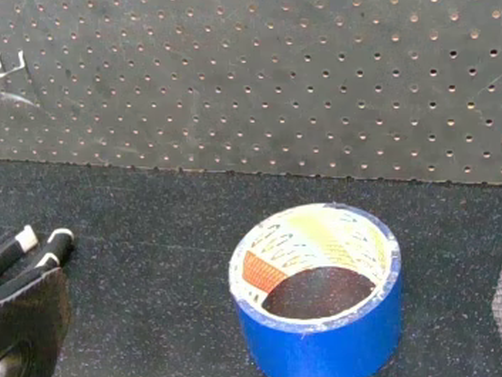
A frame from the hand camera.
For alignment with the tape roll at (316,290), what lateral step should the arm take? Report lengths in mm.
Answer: My estimate is 12 millimeters to the right.
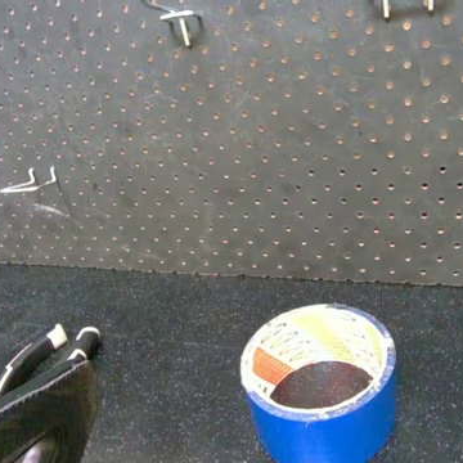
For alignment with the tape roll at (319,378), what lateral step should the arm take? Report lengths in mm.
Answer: My estimate is 11 millimeters to the right.
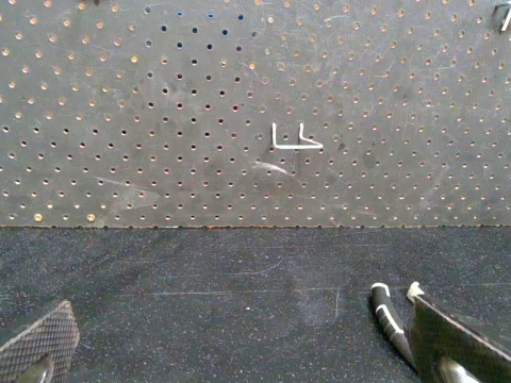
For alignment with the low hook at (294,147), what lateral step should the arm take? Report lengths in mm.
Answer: My estimate is 52 millimeters to the right.
